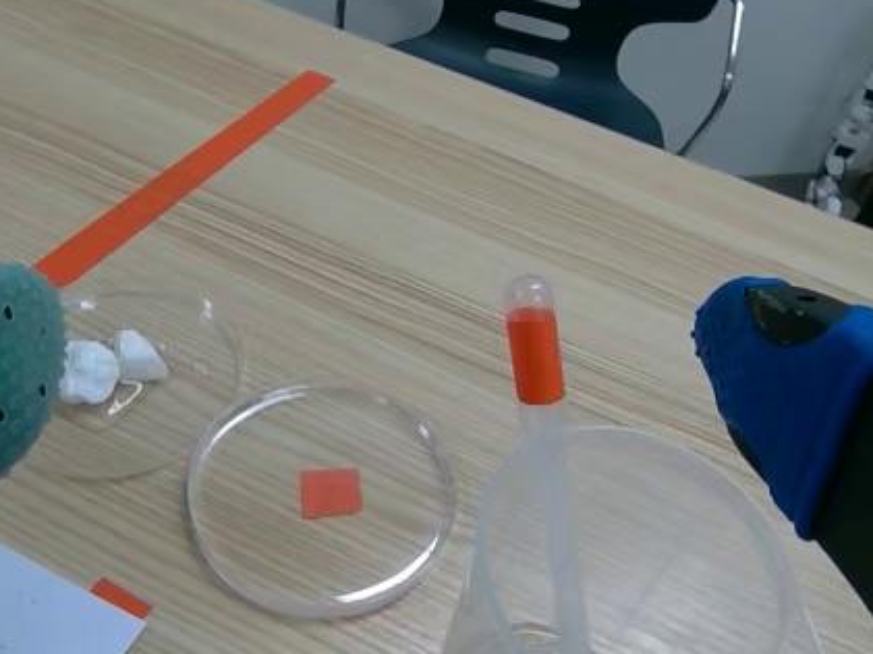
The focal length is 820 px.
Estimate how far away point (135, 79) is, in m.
0.457
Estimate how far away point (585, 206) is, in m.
0.451
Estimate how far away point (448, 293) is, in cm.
37.7
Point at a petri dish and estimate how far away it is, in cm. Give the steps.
Location: (301, 567)
Edge pixels: (187, 502), (455, 502)
Span in the image = 455 - 187 = 268 px
Physical span ≈ 9.3 cm
Depth = focal length × physical span / span in the image = 820 × 9.3 / 268 = 28.5 cm
